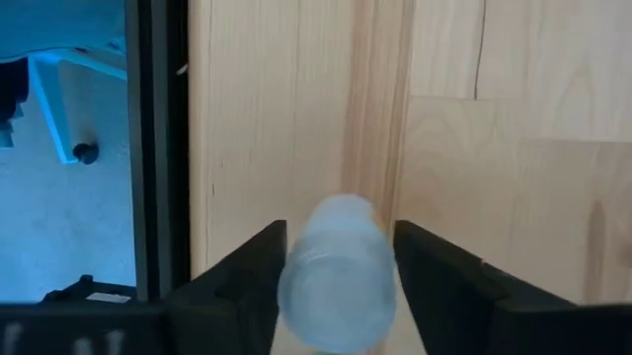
Distance of pixel column 200, row 232 from the lens?
[A] 54cm [B] 15cm [C] 8cm [D] 28cm
B

Does the gap between the lens and pixel column 198, row 71 exceed 6cm?
[A] Yes [B] No
A

Report the depth value at pixel column 12, row 267.
[A] 270cm [B] 112cm [C] 420cm [D] 174cm
B

Which one is closer up, pixel column 303, row 286 or pixel column 402, row 185?
[A] pixel column 402, row 185 [B] pixel column 303, row 286
B

Do you think pixel column 325, row 166 or pixel column 316, row 328 is closer to the camera?
[A] pixel column 325, row 166 [B] pixel column 316, row 328
B

What's the 3D distance pixel column 303, row 286 to pixel column 325, row 166 (cm)?
6cm

